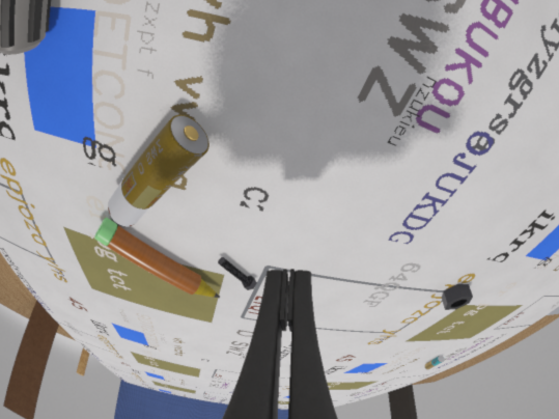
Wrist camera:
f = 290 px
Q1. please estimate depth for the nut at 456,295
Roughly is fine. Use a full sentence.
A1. From the viewpoint of this photo, the nut at 456,295 is 213 mm away.

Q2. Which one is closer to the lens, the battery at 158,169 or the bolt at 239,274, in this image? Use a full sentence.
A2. Comparing the battery at 158,169 with the bolt at 239,274, the nearer to the camera is the battery.

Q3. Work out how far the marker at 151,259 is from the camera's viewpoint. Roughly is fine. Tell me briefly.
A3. The marker at 151,259 is at a depth of 182 mm.

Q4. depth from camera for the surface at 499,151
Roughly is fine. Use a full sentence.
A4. The estimated depth of the surface at 499,151 from the camera is 120 mm.

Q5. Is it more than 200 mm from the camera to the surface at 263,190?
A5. No.

